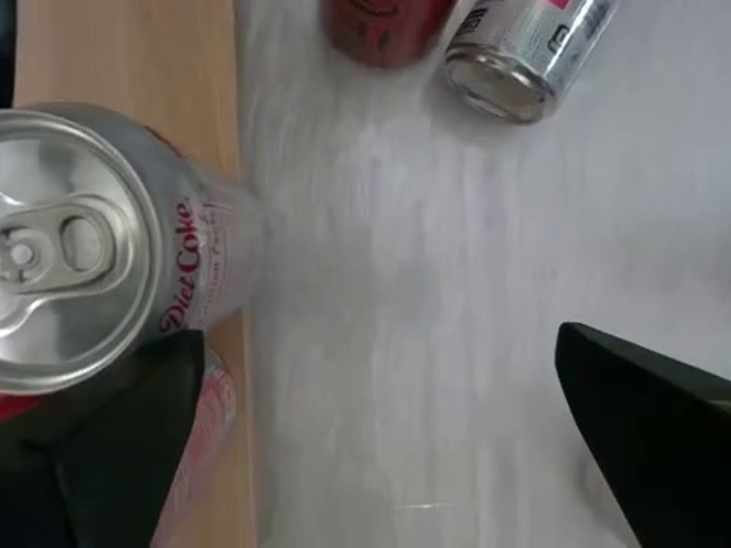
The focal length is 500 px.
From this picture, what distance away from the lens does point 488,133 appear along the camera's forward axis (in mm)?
262

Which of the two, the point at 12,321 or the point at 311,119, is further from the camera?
the point at 311,119

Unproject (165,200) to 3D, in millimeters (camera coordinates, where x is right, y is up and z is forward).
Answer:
(-38, 14, 91)

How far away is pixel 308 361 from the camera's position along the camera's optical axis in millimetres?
262

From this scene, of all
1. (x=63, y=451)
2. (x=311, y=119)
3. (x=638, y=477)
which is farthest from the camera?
(x=311, y=119)

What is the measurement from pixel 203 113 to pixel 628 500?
0.197 metres

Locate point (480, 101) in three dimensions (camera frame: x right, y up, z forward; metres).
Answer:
(0.056, 0.085, 0.247)

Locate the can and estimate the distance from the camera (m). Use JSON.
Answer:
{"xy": [41, 242], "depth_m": 0.088}

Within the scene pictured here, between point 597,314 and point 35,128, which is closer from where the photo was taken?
point 35,128

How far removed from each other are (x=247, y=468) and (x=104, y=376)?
0.156 meters

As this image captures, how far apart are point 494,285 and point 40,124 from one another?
222 mm

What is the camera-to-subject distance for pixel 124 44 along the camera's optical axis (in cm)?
20.4

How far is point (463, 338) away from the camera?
0.873 feet

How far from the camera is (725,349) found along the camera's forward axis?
274mm

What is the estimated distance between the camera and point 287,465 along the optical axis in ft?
0.865

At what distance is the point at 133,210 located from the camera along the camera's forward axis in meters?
0.089

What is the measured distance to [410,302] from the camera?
26.3 centimetres

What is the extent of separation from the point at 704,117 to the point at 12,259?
12.21 inches
